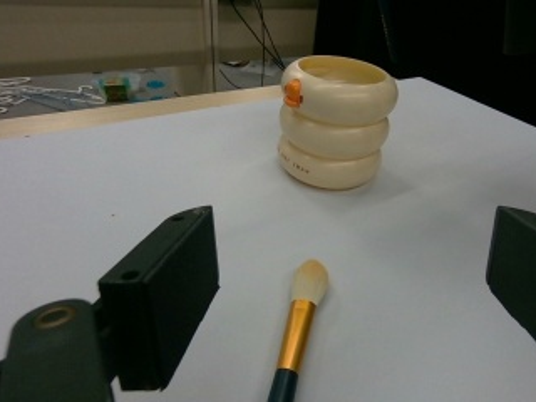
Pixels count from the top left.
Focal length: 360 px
Q1. Give me the width of the cream ribbed holder, please. I need it in mm. Reply in plain English.
A1. To fit around the cream ribbed holder, the fingers should spread 95 millimeters.

Q2. Give the depth of the cream ribbed holder relative to the camera. I need it in mm. Reply in plain English.
A2. The cream ribbed holder appears at a camera distance of 285 millimeters.

